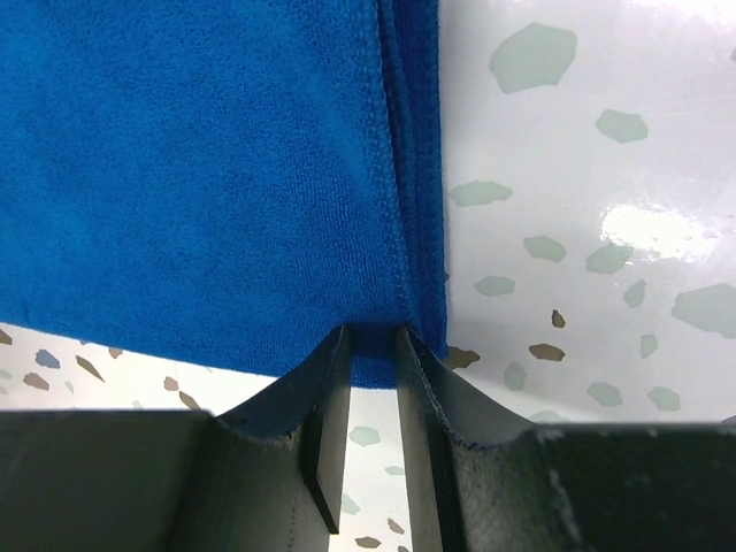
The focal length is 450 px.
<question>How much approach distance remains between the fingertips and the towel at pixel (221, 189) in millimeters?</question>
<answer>35 mm.</answer>
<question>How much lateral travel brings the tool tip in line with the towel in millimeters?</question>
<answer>Left by 49 mm.</answer>
